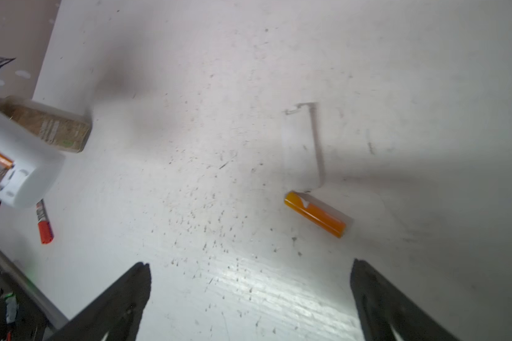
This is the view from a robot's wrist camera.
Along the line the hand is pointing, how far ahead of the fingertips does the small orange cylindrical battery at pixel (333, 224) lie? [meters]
0.04 m
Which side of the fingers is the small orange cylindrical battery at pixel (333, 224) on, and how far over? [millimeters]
right 56 mm
